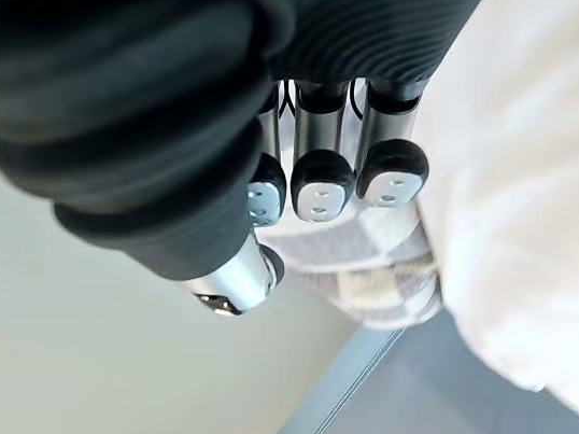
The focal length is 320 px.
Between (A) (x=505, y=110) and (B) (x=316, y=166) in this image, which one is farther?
(A) (x=505, y=110)

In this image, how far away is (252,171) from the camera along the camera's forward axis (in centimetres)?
7.2

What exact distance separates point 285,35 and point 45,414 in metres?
0.794

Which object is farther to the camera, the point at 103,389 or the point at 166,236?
the point at 103,389

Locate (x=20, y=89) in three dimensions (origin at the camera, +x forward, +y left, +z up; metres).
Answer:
(0.042, 0.036, 0.017)

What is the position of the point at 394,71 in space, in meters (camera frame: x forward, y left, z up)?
(0.087, -0.027, 0.037)

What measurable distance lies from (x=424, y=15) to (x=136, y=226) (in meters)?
0.072

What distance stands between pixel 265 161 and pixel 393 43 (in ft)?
0.172

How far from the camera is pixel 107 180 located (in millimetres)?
53

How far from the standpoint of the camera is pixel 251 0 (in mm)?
51

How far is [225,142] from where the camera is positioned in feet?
0.197

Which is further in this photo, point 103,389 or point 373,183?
point 103,389

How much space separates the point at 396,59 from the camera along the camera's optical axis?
83 millimetres

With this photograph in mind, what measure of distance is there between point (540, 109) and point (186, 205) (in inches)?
9.84

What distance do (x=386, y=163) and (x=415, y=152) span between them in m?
0.011

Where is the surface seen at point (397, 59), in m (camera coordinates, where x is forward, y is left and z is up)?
(0.083, -0.026, 0.038)

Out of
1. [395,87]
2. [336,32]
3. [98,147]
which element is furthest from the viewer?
[395,87]

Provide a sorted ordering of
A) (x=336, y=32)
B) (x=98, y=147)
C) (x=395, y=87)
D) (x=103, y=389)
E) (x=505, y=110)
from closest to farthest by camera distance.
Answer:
(x=98, y=147) → (x=336, y=32) → (x=395, y=87) → (x=505, y=110) → (x=103, y=389)

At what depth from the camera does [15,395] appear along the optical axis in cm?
53.5

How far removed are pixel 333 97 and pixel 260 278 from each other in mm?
67

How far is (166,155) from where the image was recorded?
0.174ft

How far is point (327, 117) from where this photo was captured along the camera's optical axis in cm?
11.9

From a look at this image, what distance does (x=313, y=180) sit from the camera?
0.116 metres
